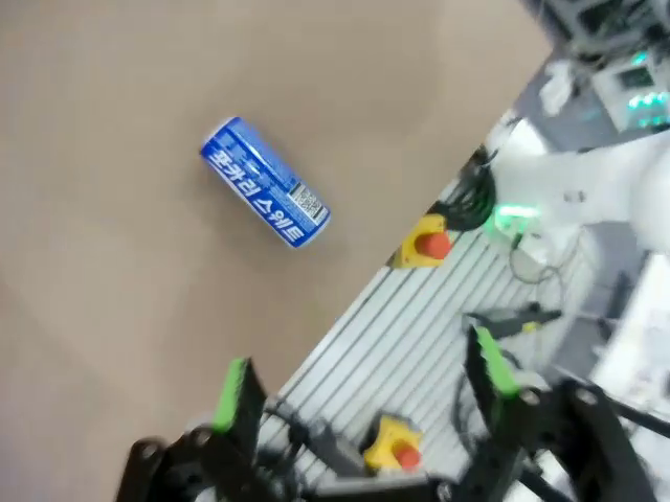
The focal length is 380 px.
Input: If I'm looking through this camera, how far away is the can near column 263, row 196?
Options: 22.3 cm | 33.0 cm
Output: 33.0 cm
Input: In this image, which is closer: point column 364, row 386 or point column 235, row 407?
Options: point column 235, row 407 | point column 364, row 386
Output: point column 235, row 407
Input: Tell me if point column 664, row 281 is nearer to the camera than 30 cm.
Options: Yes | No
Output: No
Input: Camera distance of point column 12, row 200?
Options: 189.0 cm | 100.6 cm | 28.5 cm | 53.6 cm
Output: 28.5 cm
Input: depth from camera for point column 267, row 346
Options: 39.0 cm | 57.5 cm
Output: 39.0 cm
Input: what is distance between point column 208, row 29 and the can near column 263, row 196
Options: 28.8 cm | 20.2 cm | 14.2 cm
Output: 20.2 cm
